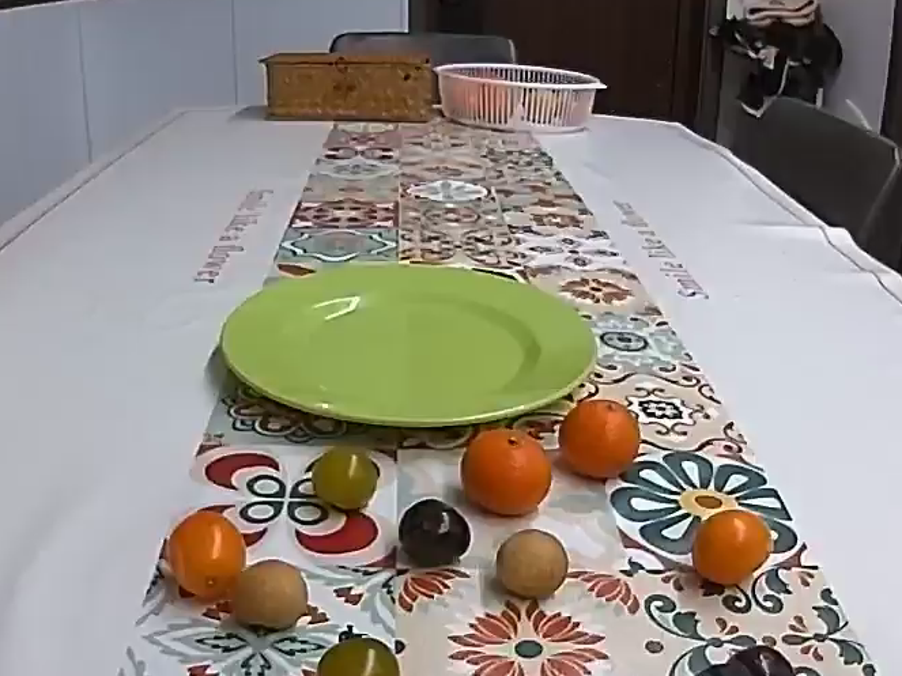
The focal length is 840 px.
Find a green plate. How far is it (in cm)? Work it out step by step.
Location: (378, 344)
Edges: (222, 338), (593, 351)
Size in pixels = √((593 − 222)² + (351 − 338)²) = 371 px
Physical size ≈ 21.9 cm
Distance = focal length × physical size / size in pixels = 840 × 21.9 / 371 = 49.6 cm
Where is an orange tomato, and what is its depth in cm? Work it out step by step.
Location: (506, 472)
Edges: (463, 450), (546, 492)
Size in pixels = √((546 − 463)² + (492 − 450)²) = 93 px
Physical size ≈ 4.1 cm
Distance = focal length × physical size / size in pixels = 840 × 4.1 / 93 = 37.0 cm
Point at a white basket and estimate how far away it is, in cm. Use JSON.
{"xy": [521, 98], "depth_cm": 113.9}
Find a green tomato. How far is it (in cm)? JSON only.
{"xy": [347, 479], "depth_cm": 36.9}
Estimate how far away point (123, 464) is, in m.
0.415
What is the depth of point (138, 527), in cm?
37.0
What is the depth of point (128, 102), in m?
2.170
